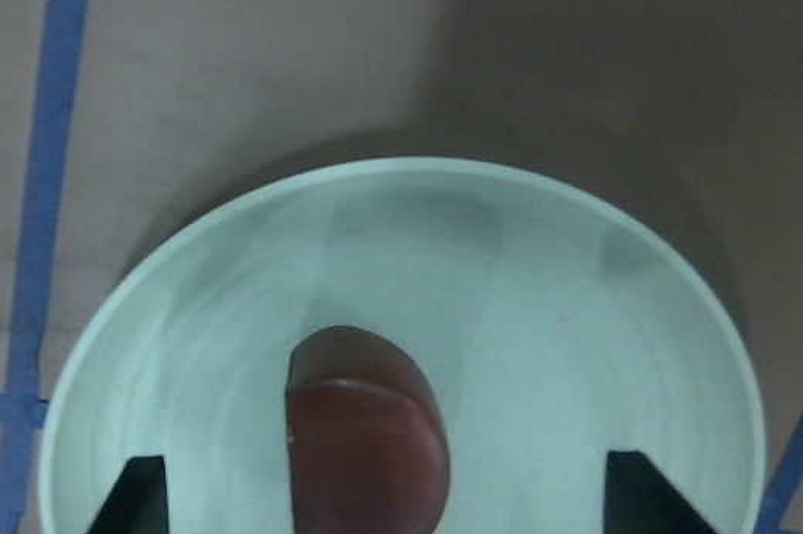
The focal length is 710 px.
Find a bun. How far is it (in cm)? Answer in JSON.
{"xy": [366, 451], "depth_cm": 17.6}
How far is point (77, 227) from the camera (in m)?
0.199
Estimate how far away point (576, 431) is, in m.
0.217
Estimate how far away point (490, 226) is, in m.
0.195
